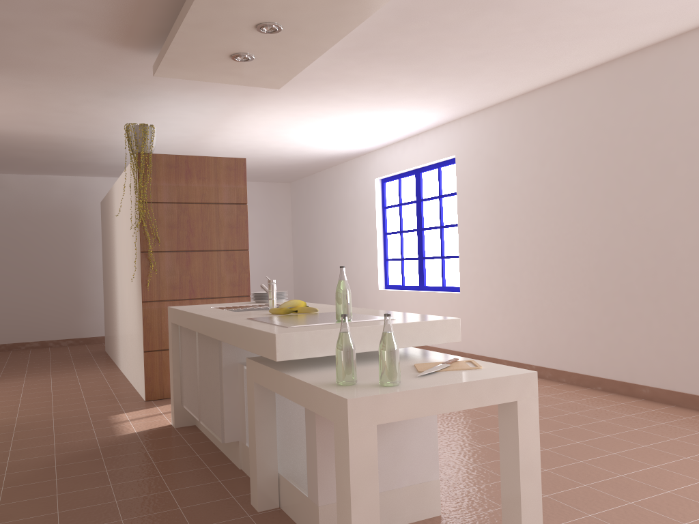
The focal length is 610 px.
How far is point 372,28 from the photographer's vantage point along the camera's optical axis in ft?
12.3

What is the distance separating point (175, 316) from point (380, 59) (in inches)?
89.9

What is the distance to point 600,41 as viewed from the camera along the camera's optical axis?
4118mm

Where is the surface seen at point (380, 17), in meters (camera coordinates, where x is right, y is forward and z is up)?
(0.18, 3.58, 1.45)

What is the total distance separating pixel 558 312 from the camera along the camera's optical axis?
5072mm

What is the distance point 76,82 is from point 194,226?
1402mm

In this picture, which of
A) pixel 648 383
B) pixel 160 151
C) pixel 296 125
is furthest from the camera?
pixel 160 151

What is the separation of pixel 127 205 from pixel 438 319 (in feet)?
12.8

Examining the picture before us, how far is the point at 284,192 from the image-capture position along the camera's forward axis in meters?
10.4

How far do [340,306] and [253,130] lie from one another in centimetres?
430

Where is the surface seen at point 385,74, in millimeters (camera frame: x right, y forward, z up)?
(275, 4652, 1445)

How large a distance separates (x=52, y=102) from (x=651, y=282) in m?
4.95

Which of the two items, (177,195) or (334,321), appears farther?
(177,195)

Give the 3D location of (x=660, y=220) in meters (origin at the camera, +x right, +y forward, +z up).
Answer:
(2.16, 4.21, 0.29)

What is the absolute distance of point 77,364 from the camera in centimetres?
703

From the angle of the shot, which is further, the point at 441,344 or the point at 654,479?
the point at 441,344

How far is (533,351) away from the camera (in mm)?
5348

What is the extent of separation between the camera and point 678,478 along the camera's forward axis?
9.16 feet

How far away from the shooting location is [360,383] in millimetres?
1993

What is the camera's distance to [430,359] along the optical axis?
7.98ft

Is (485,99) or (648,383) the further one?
(485,99)

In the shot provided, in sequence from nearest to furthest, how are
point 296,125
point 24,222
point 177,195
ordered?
point 177,195 < point 296,125 < point 24,222

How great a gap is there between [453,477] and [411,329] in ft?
3.03
